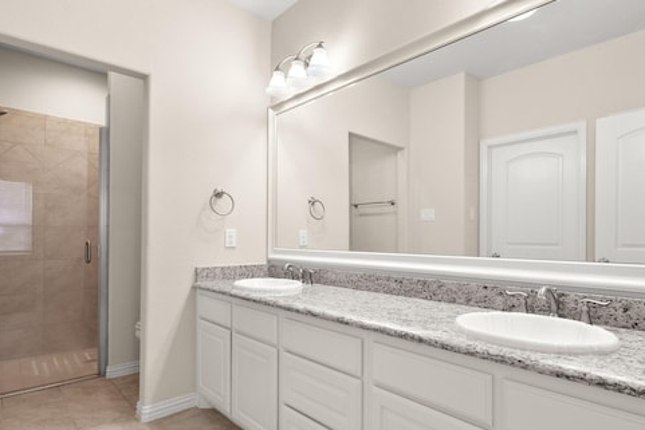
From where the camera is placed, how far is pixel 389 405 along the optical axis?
119 centimetres

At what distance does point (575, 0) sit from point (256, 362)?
6.40 ft

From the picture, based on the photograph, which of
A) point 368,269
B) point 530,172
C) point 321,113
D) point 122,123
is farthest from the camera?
point 122,123

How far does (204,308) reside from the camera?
7.85ft

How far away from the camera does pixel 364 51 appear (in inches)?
86.6

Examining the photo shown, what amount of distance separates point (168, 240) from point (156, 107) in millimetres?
774

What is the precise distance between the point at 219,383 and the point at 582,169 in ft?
6.70

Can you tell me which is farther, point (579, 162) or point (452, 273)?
point (452, 273)

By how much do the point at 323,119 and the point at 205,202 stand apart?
0.91 m

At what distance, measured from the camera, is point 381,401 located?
122 centimetres

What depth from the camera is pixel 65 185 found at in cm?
331

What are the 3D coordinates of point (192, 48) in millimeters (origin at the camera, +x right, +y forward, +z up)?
(-786, 2593, 1015)

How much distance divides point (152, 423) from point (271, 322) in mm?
1151

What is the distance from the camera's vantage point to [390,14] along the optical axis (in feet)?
6.74

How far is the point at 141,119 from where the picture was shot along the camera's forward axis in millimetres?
3295

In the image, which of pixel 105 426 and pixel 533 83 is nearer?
pixel 533 83

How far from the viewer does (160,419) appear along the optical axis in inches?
91.1

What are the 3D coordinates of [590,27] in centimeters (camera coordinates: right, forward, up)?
(94, 134, 65)

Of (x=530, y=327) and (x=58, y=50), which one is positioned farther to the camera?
(x=58, y=50)

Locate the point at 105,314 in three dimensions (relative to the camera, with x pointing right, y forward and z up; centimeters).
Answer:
(-163, 311, -76)

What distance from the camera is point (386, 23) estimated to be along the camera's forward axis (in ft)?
6.81

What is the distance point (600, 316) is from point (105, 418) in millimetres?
2608

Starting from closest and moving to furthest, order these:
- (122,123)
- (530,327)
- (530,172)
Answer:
(530,327), (530,172), (122,123)
